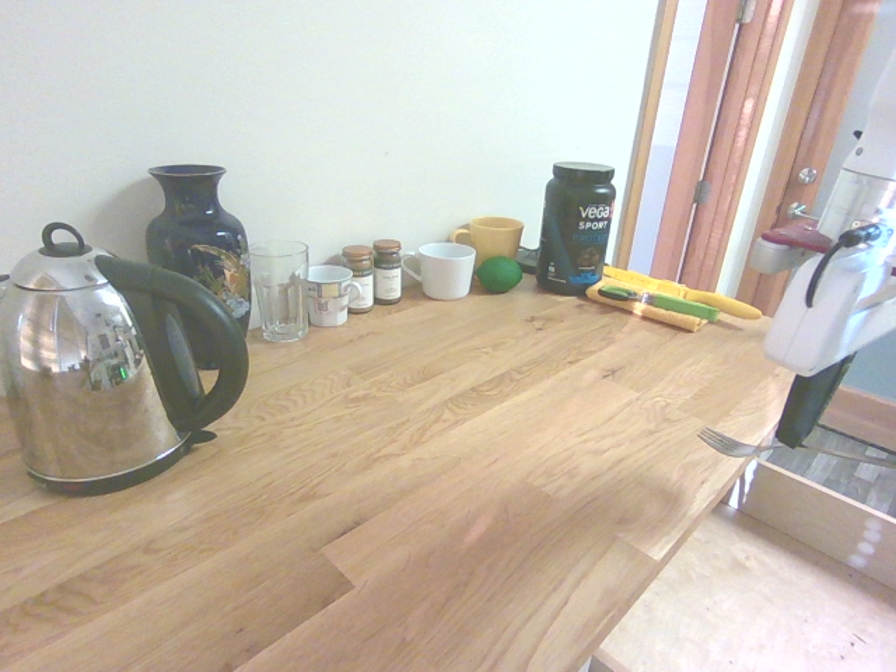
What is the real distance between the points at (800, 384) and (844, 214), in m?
0.14
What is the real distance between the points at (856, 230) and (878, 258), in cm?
2.3
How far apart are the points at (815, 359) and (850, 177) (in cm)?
13.7
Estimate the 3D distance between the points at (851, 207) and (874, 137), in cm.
4.6
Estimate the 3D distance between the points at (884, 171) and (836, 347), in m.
0.12
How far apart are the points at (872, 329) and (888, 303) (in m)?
0.02
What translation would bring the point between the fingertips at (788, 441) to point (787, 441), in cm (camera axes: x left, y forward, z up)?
0.5, -0.6, 0.1
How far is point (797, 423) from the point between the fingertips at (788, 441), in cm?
2.7
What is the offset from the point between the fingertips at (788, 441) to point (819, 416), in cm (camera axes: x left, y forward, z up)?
-1.3, -2.0, 2.5
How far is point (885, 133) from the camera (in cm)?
35.4
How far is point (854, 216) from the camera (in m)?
0.37
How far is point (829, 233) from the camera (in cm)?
39.0
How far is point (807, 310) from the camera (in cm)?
35.4
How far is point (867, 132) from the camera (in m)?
0.37
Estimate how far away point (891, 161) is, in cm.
35.1
